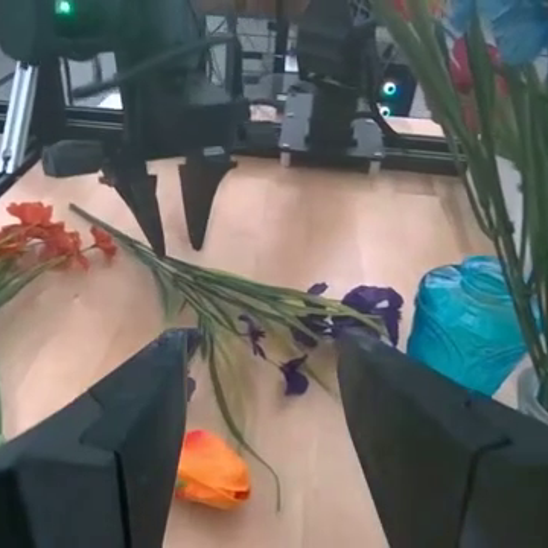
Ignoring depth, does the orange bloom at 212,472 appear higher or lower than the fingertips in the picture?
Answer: In the picture, the orange bloom at 212,472 appears lower than the fingertips.
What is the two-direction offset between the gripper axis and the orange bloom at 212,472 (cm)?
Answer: The alignment correction needed for the orange bloom at 212,472 in the gripper's own frame is 1.6 cm to the left and 12.3 cm down.
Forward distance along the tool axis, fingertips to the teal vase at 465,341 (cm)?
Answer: 14.5 cm more.
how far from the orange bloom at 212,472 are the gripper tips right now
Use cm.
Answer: 15.7 cm away.
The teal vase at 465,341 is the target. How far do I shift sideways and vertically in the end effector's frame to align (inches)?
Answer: Aligning the claw with the teal vase at 465,341 in gripper coordinates takes 4.8 in to the right and 3.0 in down.
